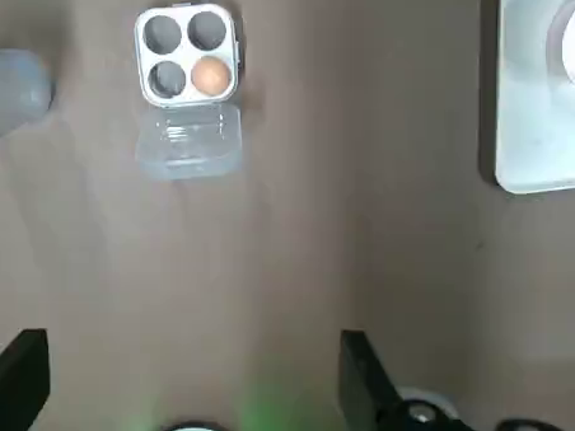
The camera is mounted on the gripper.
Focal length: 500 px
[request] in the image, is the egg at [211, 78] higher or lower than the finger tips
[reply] higher
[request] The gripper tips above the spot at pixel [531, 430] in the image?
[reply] yes
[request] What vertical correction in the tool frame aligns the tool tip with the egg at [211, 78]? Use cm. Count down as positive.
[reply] -10.7
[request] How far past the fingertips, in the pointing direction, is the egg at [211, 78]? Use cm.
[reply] 37.2
